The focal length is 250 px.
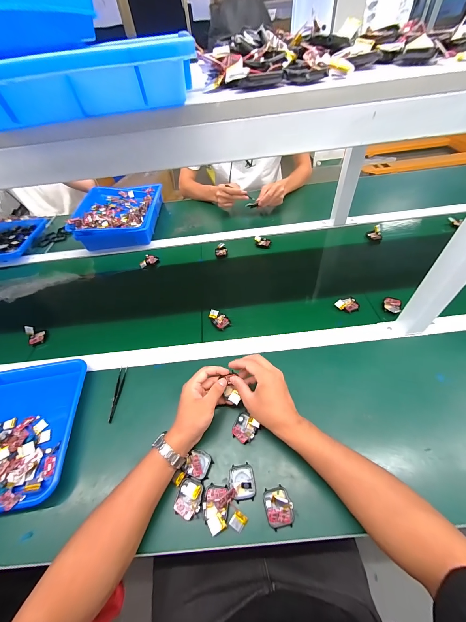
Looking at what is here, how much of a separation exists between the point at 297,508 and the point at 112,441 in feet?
1.055

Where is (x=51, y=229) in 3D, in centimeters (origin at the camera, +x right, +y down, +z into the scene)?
(-69.0, -31.1, 93.4)

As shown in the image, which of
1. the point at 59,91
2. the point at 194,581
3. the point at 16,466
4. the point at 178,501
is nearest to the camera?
the point at 59,91

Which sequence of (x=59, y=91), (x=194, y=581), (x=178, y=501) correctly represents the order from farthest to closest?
(x=194, y=581) → (x=178, y=501) → (x=59, y=91)

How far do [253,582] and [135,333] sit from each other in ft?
1.963

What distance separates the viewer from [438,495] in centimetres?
36.2

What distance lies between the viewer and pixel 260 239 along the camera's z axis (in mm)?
766

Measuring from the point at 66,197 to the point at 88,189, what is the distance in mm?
224

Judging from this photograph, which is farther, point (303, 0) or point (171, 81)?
point (303, 0)

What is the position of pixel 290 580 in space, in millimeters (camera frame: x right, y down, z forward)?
(106, 492, 449)

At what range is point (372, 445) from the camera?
0.419 m

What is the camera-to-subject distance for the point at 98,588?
0.288 metres

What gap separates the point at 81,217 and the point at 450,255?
95.4 centimetres

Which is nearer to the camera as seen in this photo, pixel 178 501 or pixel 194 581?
pixel 178 501

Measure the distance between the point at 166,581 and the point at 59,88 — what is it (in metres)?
0.749

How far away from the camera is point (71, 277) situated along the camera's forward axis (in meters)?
1.213

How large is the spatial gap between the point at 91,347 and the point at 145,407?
0.286m

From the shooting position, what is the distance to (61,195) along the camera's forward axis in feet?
3.636

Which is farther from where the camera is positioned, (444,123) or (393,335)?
(393,335)

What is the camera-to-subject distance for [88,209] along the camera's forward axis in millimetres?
841

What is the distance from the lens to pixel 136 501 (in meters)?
0.334

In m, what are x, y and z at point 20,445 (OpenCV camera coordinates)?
(-0.372, 0.235, 0.429)

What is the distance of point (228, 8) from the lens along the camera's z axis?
596mm
